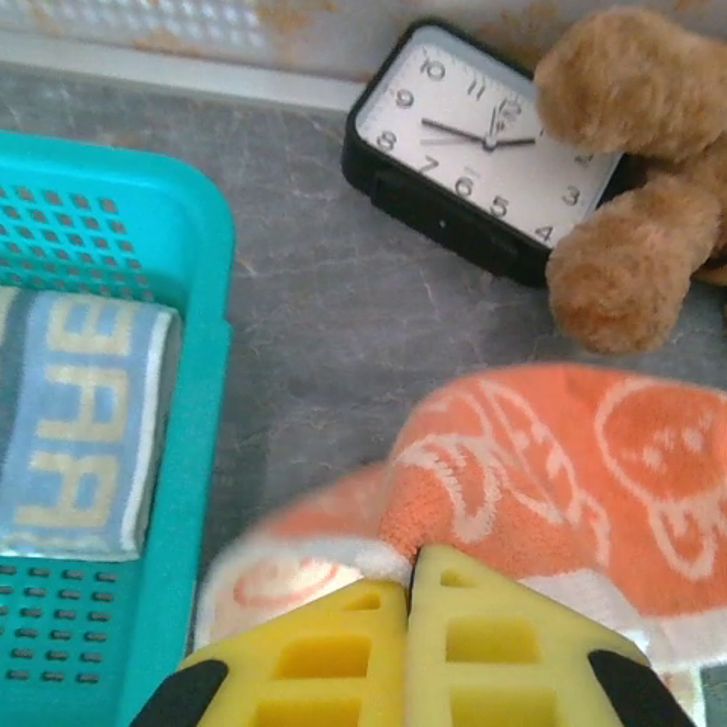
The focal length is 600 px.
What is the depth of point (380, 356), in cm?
32.9
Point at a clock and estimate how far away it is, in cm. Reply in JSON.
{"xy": [447, 150], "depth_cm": 32.6}
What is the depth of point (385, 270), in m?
0.340
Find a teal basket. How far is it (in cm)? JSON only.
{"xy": [37, 642], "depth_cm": 27.4}
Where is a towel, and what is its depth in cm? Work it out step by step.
Position in the image: (47, 385)
Endpoints: (41, 555), (53, 292)
Size in pixels = √((53 − 41)² + (555 − 292)²) = 263 px
Actual size ≈ 12.2 cm
Depth = focal length × actual size ÷ size in pixels = 600 × 12.2 ÷ 263 = 27.8 cm
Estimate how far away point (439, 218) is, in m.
0.328
